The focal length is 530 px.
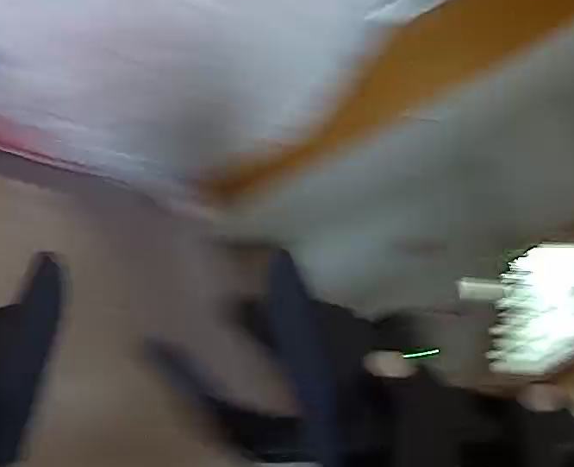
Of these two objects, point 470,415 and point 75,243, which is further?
point 75,243

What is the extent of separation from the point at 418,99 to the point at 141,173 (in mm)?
1866

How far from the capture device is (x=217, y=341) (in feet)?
1.680

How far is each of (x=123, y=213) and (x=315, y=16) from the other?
9.12 inches

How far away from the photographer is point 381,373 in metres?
0.091

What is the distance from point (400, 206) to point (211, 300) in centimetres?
237.7

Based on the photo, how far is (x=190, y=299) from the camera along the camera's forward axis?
0.491 metres

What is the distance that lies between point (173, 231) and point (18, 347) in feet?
1.439

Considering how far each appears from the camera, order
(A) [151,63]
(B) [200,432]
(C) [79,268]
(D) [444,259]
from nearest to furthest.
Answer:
1. (A) [151,63]
2. (C) [79,268]
3. (B) [200,432]
4. (D) [444,259]

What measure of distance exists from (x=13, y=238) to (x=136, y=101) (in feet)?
0.353

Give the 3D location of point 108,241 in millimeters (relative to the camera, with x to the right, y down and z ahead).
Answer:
(-134, 8, 389)

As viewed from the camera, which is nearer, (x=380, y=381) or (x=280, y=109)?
(x=380, y=381)

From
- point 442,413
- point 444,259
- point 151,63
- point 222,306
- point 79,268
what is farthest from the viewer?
point 444,259

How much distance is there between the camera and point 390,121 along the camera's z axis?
7.123 ft

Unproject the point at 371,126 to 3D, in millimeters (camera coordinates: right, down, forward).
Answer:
(348, -419, 2124)

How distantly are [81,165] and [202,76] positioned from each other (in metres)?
0.134

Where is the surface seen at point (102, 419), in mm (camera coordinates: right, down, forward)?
(-104, 115, 294)

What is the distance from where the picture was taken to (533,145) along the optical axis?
240.8 centimetres

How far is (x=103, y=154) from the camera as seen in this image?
13.72 inches

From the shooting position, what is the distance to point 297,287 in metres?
0.111

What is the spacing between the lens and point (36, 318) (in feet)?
0.316

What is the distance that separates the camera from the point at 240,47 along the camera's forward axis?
0.280 meters
